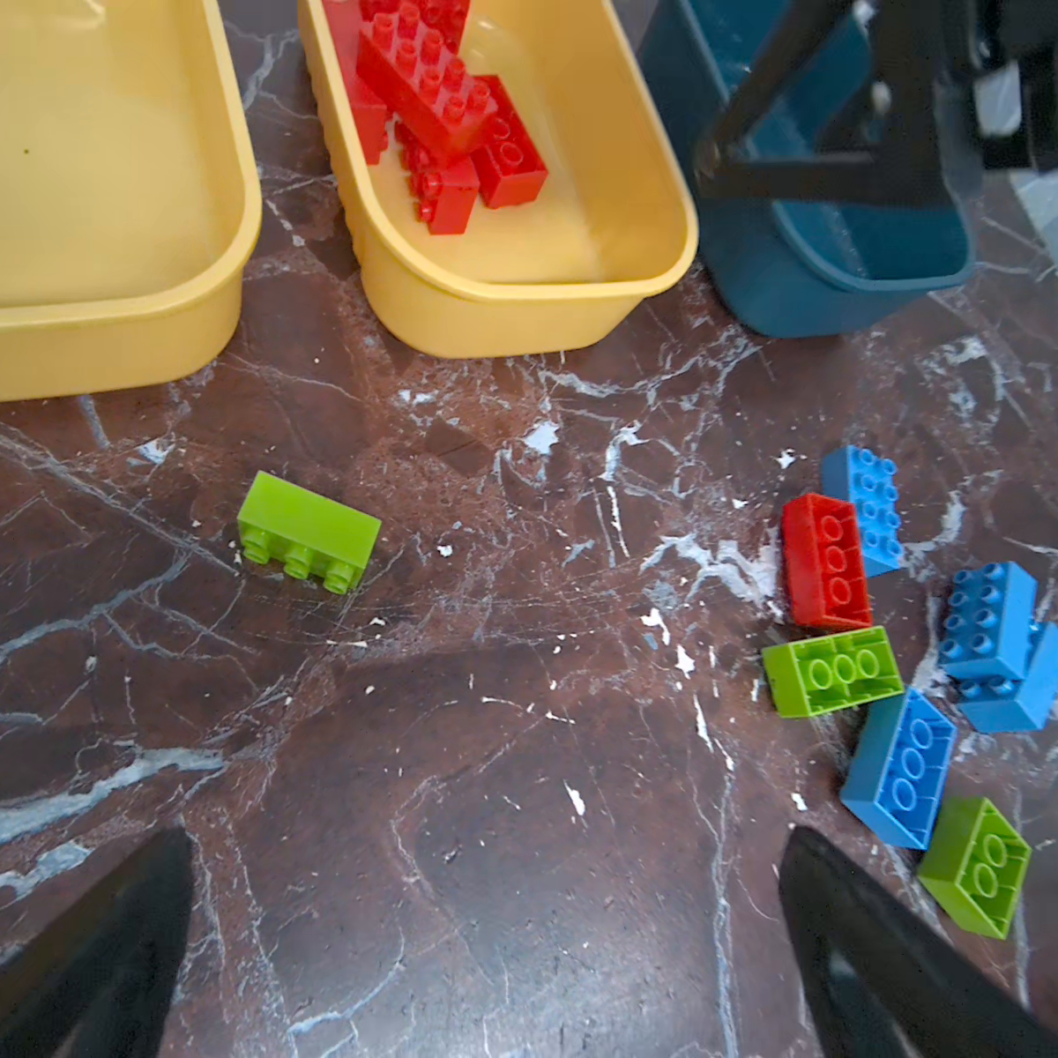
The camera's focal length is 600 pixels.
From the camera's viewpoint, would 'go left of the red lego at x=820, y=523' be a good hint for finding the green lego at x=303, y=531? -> yes
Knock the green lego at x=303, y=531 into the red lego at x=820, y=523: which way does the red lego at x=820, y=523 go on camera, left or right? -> right
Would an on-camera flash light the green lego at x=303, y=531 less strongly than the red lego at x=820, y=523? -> no
